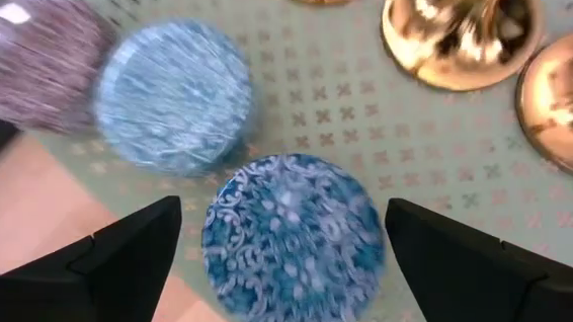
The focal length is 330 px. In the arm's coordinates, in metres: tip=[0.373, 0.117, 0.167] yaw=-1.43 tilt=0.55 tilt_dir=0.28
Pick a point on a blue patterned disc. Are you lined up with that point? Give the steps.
Blue patterned disc: at (292, 237)
Spot straight below the gripper: (282, 211)
Offset right in the image ≈ 0.003 m
Offset up in the image ≈ -0.008 m
Image right, in the arm's axes = (cos(yaw), sin(yaw)) = (cos(-1.43), sin(-1.43)) = (0.140, -0.990)
Image up, in the arm's axes = (-sin(yaw), cos(yaw)) = (0.990, 0.140)
Move = offset right × image right + offset up × image up = 0.003 × (0.140, -0.990) + (-0.008) × (0.990, 0.140) = (-0.007, -0.004) m
Goal = tip + move = (0.373, 0.117) + (-0.007, -0.004) = (0.366, 0.113) m
Length of the move = √((-0.007)² + (-0.004)²) = 0.008 m
Lined up (within 0.02 m)? 0.008 < 0.02, so yes
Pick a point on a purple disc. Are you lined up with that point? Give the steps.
Purple disc: at (34, 65)
Spot straight below the gripper: (282, 211)
Offset right in the image ≈ -0.100 m
Offset up in the image ≈ 0.060 m
Image right, in the arm's axes = (cos(yaw), sin(yaw)) = (cos(-1.43), sin(-1.43)) = (0.140, -0.990)
Image up, in the arm's axes = (-sin(yaw), cos(yaw)) = (0.990, 0.140)
Move = offset right × image right + offset up × image up = -0.100 × (0.140, -0.990) + 0.060 × (0.990, 0.140) = (0.045, 0.107) m
Goal = tip + move = (0.373, 0.117) + (0.045, 0.107) = (0.418, 0.224) m
Length of the move = √(0.045² + 0.107²) = 0.116 m
Lined up (within 0.02 m)? 0.116 ≥ 0.02, so no
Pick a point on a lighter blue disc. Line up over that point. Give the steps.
Lighter blue disc: at (173, 96)
Spot straight below the gripper: (282, 211)
Offset right in the image ≈ -0.039 m
Offset up in the image ≈ 0.043 m
Image right, in the arm's axes = (cos(yaw), sin(yaw)) = (cos(-1.43), sin(-1.43)) = (0.140, -0.990)
Image up, in the arm's axes = (-sin(yaw), cos(yaw)) = (0.990, 0.140)
Move = offset right × image right + offset up × image up = -0.039 × (0.140, -0.990) + 0.043 × (0.990, 0.140) = (0.037, 0.045) m
Goal = tip + move = (0.373, 0.117) + (0.037, 0.045) = (0.410, 0.162) m
Length of the move = √(0.037² + 0.045²) = 0.058 m
Lined up before the move (within 0.02 m)? 0.058 ≥ 0.02, so no
